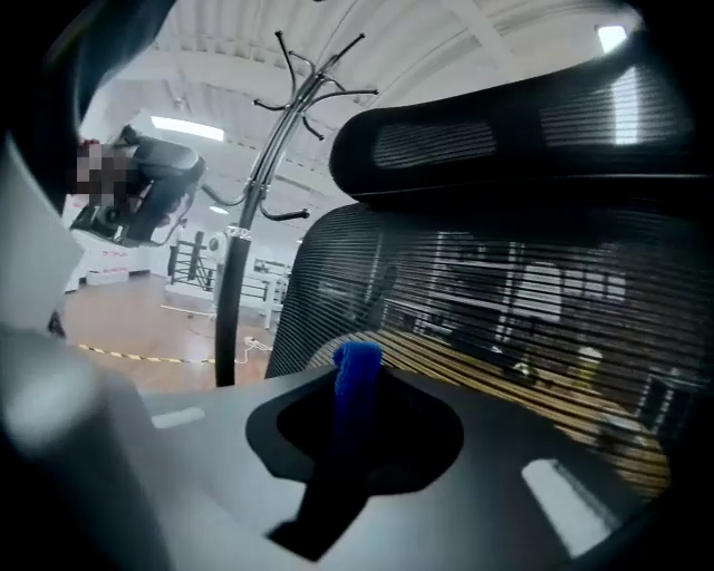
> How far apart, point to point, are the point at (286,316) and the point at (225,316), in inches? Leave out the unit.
8.1
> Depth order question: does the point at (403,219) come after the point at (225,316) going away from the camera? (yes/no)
no
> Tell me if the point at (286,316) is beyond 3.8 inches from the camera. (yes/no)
yes
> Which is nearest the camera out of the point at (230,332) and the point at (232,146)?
point at (230,332)
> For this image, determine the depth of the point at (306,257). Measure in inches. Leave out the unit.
9.1
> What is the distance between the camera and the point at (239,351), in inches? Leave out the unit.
58.4
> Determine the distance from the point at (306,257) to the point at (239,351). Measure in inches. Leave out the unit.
74.3
